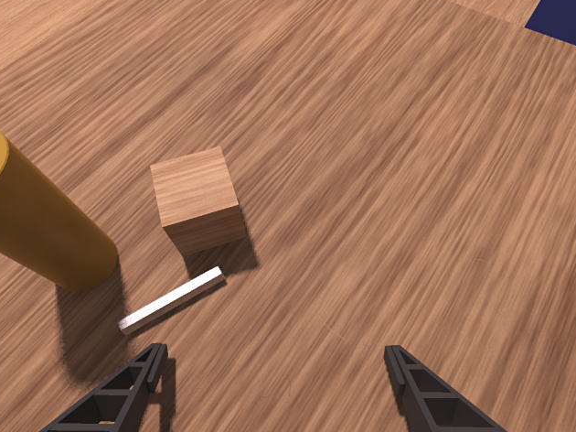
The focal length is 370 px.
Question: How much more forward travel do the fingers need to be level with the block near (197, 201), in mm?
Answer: 25 mm along the approach axis.

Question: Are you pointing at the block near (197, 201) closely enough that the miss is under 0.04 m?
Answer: No.

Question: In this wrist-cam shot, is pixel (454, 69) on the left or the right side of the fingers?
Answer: Pretty sure it's right.

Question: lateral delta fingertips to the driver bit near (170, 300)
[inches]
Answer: Roughly 2 in to the left for the driver bit near (170, 300).

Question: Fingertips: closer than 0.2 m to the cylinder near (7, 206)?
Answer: Yes.

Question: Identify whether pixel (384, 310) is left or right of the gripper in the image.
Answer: Pixel (384, 310)? right.

